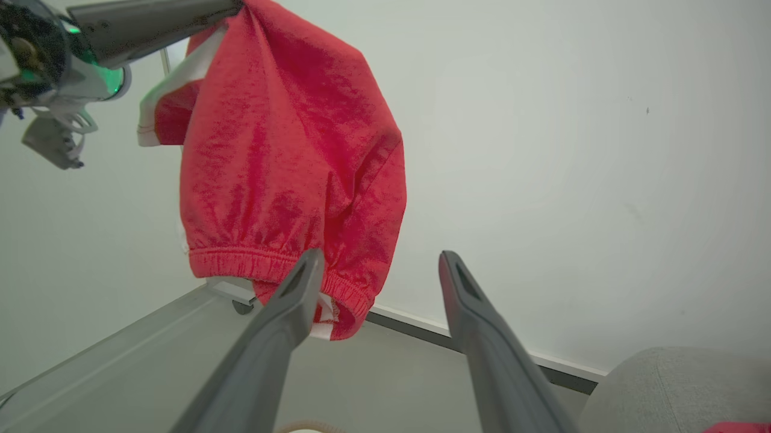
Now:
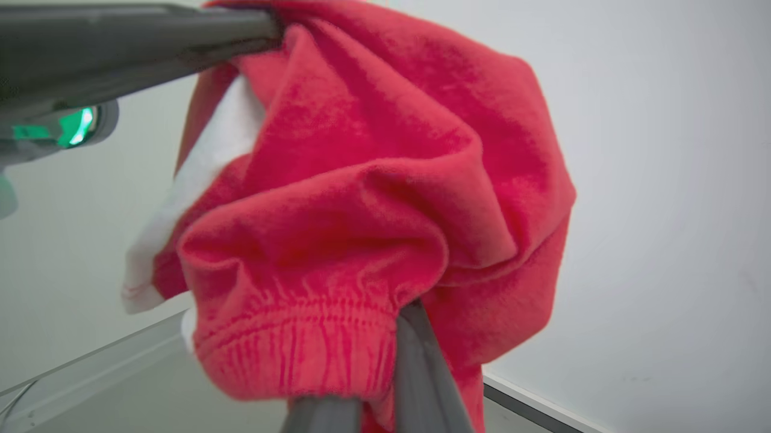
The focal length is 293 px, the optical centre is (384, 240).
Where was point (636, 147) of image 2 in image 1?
[525, 122]
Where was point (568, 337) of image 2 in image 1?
[497, 289]
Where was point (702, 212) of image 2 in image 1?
[581, 170]
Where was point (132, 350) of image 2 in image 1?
[95, 361]
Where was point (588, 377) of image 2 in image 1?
[518, 321]
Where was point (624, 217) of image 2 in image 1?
[524, 181]
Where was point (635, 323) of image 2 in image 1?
[546, 268]
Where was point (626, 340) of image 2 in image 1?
[542, 284]
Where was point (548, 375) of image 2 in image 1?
hidden
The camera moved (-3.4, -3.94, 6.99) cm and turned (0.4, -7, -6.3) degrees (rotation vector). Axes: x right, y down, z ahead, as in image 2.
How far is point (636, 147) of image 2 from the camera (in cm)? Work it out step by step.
Match in image 1: (525, 122)
Lens distortion: too large to triangulate
Depth ~ 41.4 cm
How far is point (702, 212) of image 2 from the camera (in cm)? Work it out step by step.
Match in image 1: (581, 170)
Lens distortion: too large to triangulate
Depth ~ 39.0 cm
